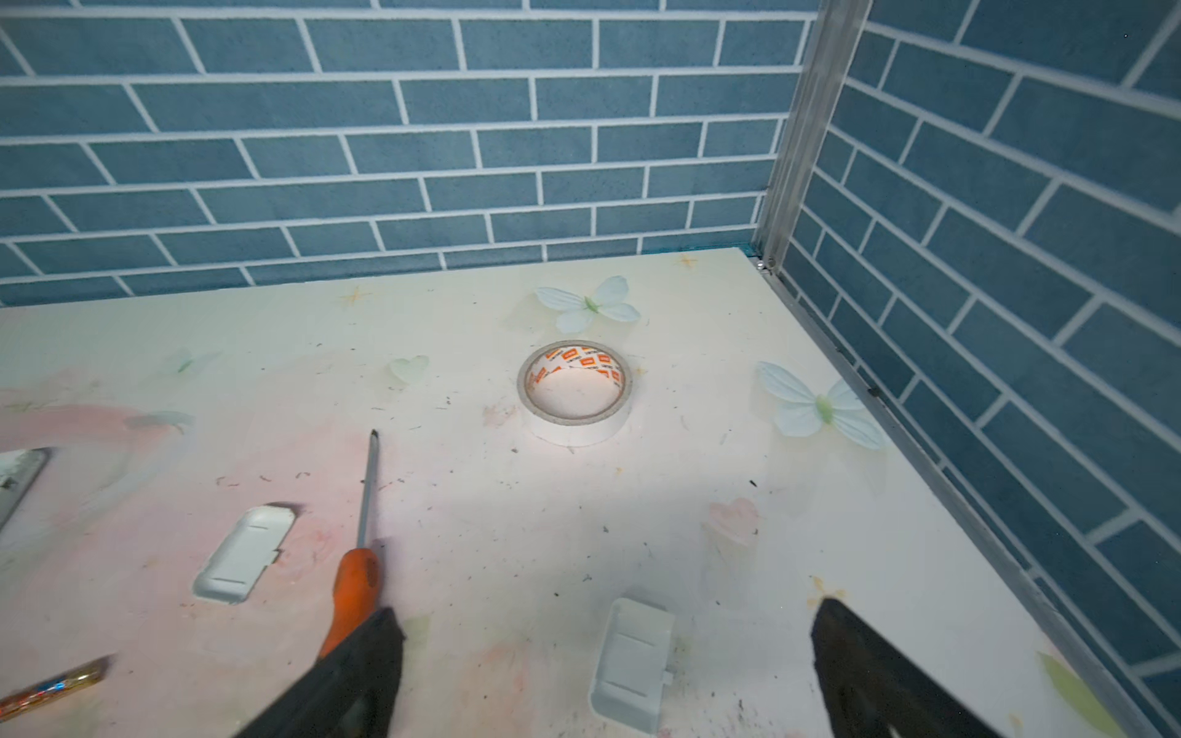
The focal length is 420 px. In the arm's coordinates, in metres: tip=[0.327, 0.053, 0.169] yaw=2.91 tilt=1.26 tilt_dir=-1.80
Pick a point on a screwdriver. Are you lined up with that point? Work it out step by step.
Screwdriver: at (358, 575)
Going straight down, the gripper lands: below the picture
Error right in the picture ≈ -0.138 m
Error up in the picture ≈ 0.069 m
Picture right, in the arm's axes = (cos(yaw), sin(yaw)) = (cos(2.91), sin(2.91)) = (-0.973, 0.230)
Picture up, in the arm's axes = (-sin(yaw), cos(yaw)) = (-0.230, -0.973)
Move = error right × picture right + error up × picture up = -0.138 × (-0.973, 0.230) + 0.069 × (-0.230, -0.973) = (0.118, -0.099) m
Goal = tip + move = (0.327, 0.053) + (0.118, -0.099) = (0.445, -0.046) m
Distance to move = √(0.118² + (-0.099)²) = 0.154 m
Lined up (within 0.02 m)? 0.154 ≥ 0.02, so no
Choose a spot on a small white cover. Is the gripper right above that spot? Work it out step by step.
Small white cover: at (248, 551)
Going straight down, the gripper lands: below the picture
Error right in the picture ≈ -0.223 m
Error up in the picture ≈ 0.090 m
Picture right, in the arm's axes = (cos(yaw), sin(yaw)) = (cos(2.91), sin(2.91)) = (-0.973, 0.230)
Picture up, in the arm's axes = (-sin(yaw), cos(yaw)) = (-0.230, -0.973)
Move = error right × picture right + error up × picture up = -0.223 × (-0.973, 0.230) + 0.090 × (-0.230, -0.973) = (0.196, -0.139) m
Goal = tip + move = (0.327, 0.053) + (0.196, -0.139) = (0.523, -0.086) m
Distance to move = √(0.196² + (-0.139)²) = 0.240 m
Lined up (within 0.02 m)? 0.240 ≥ 0.02, so no
